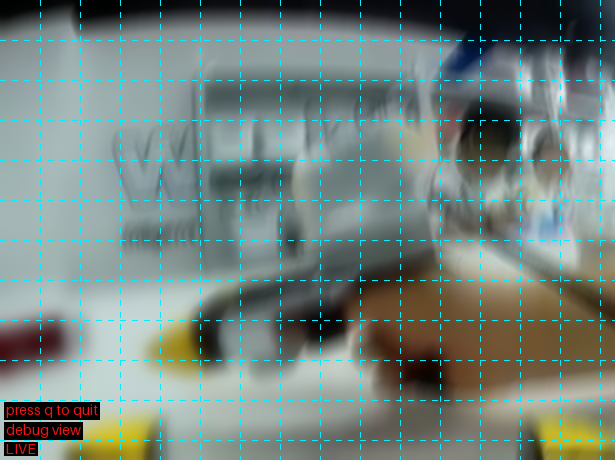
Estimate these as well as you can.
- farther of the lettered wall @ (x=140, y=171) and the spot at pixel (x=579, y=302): The lettered wall @ (x=140, y=171).
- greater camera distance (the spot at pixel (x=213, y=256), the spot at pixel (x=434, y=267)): The spot at pixel (x=213, y=256).
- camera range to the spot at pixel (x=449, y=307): 0.2 m.
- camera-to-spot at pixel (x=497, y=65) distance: 3.2 m.
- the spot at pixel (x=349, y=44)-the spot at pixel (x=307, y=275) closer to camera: The spot at pixel (x=307, y=275).
